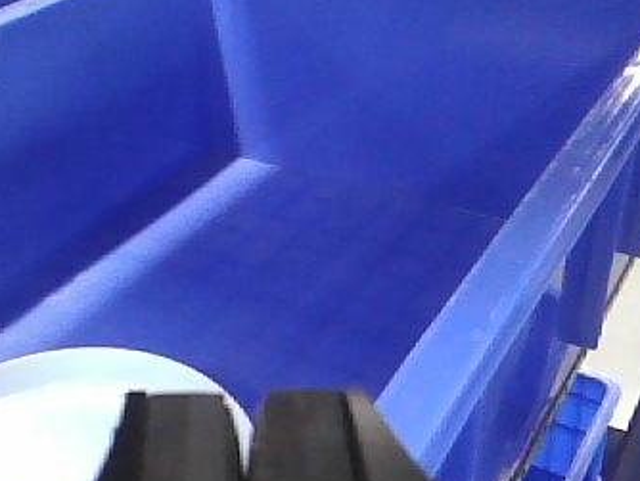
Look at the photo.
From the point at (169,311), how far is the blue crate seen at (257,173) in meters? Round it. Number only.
0.18
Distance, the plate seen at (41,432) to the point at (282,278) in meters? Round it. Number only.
0.18
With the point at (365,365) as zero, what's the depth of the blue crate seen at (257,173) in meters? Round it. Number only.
0.21
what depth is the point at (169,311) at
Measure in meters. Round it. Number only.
0.56
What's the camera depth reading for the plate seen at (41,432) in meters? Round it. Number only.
0.47
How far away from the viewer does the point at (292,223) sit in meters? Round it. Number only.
0.64
